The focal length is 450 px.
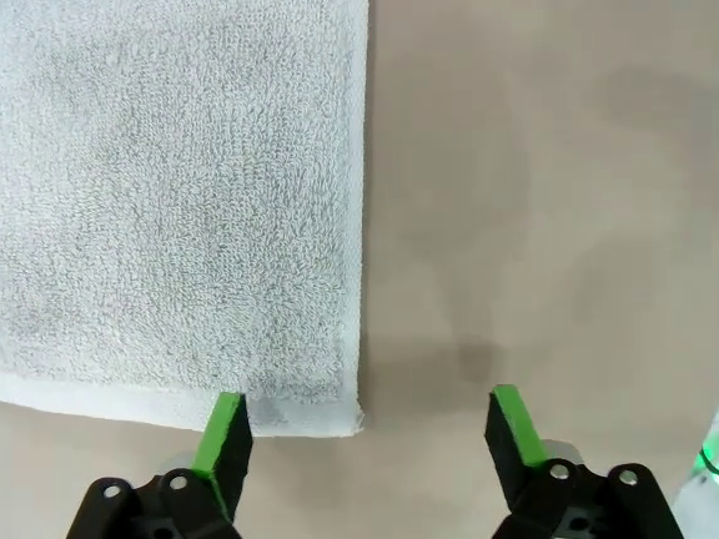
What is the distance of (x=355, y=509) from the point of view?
0.174 m

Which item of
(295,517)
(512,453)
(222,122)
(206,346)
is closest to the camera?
(512,453)

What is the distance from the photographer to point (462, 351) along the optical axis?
0.151 metres

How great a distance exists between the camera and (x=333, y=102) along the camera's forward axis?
128 millimetres

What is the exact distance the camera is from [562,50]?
122mm

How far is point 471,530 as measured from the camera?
0.179 meters

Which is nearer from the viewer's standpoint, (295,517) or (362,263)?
(362,263)

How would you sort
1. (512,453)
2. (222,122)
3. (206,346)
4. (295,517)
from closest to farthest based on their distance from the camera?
(512,453) → (222,122) → (206,346) → (295,517)

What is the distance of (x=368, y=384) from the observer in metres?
0.155

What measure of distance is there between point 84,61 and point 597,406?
229 millimetres

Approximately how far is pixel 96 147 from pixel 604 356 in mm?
197

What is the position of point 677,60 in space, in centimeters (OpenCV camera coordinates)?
(11.2, -7.5, 12.0)

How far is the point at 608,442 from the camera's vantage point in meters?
0.166

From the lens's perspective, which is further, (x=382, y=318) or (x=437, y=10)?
(x=382, y=318)

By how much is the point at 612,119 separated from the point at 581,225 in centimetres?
3.8

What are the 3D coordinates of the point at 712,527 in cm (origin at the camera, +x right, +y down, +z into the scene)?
(33.7, 24.6, 28.4)

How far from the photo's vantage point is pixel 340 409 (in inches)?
6.22

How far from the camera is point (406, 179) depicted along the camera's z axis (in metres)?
0.134

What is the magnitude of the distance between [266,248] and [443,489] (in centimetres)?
12.1

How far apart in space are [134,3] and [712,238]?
8.86 inches

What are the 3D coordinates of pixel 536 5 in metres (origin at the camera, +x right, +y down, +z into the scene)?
(0.055, -0.083, 0.118)

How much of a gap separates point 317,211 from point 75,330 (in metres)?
0.105
